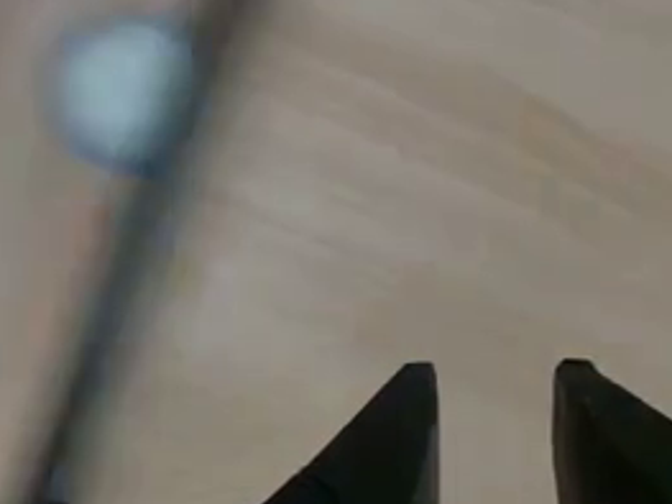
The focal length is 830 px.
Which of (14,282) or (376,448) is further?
(14,282)

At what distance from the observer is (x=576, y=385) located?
0.311 ft

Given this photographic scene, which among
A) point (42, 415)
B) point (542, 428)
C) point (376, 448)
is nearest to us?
point (376, 448)

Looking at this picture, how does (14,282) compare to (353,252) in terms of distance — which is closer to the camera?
(353,252)

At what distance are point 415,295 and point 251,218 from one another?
0.048m

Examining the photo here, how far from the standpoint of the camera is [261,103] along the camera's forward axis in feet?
0.746

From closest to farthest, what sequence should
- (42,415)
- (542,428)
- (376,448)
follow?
1. (376,448)
2. (542,428)
3. (42,415)

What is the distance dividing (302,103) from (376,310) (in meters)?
0.059

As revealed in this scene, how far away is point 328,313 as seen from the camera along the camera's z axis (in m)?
0.224

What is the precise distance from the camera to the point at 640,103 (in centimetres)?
22.7

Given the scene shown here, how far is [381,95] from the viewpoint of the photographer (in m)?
0.228

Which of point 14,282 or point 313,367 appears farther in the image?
point 14,282

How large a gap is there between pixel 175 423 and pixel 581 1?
15.9 centimetres

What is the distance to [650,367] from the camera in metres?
0.223

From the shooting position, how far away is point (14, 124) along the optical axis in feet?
1.223

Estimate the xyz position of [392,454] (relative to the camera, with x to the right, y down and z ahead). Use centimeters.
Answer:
(0.5, 1.9, 7.8)

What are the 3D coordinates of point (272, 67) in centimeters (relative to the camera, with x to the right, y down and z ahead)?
(-1.6, -4.9, 22.8)

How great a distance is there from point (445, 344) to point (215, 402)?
6.2 cm

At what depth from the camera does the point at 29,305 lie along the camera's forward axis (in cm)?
36.7

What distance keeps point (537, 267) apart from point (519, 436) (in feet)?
0.152

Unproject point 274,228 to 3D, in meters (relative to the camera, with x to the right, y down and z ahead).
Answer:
(-0.016, -0.006, 0.225)

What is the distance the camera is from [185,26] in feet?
1.235
